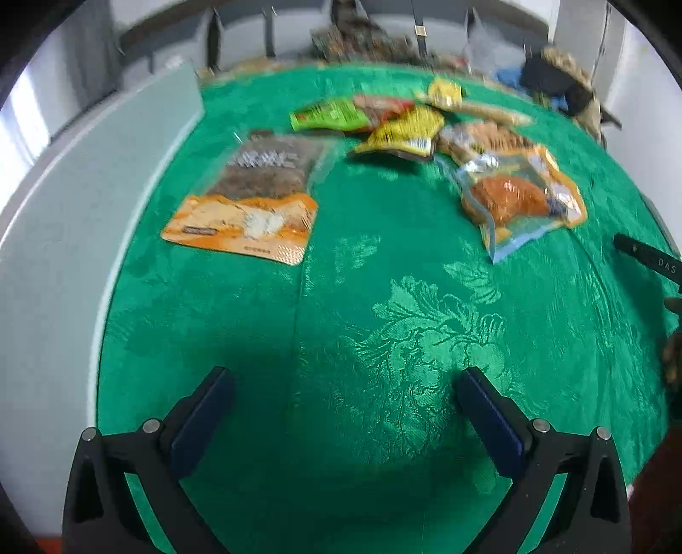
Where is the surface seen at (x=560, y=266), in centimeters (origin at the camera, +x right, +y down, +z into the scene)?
(16.2, -1.9, 14.8)

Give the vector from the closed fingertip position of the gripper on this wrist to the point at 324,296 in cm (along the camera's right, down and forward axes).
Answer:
(-1.0, -3.3, 0.6)

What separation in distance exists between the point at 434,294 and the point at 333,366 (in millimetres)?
66

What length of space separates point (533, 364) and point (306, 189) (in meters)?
0.178

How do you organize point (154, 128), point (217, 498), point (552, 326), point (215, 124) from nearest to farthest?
point (217, 498) → point (552, 326) → point (154, 128) → point (215, 124)

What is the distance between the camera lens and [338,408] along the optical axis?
0.109 metres

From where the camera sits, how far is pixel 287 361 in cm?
11.9

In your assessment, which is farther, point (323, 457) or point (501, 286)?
point (501, 286)

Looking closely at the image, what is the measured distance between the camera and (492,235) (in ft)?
0.483

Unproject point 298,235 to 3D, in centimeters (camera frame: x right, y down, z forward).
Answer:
(-2.7, -3.3, 15.1)

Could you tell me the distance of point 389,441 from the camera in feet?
0.333

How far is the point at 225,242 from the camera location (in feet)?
0.495

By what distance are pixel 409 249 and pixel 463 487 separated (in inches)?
5.24

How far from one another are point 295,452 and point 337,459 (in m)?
0.018

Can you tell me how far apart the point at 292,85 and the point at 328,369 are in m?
0.444

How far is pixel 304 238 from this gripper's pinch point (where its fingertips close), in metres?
0.073

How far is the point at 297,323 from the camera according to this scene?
0.421 feet

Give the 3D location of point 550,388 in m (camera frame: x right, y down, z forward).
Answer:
(0.116, 0.054, 0.107)

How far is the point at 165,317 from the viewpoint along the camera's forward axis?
12.8 centimetres

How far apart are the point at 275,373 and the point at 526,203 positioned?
212mm

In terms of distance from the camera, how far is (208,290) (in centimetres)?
13.7

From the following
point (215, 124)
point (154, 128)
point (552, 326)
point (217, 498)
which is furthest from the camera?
point (215, 124)

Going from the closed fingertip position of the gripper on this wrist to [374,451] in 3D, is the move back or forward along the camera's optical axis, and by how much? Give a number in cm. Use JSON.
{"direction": "back", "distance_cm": 3.1}

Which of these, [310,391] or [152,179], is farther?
[152,179]

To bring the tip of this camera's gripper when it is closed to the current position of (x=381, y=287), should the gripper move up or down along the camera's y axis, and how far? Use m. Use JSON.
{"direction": "up", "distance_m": 0.037}

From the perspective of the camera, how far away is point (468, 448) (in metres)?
0.098
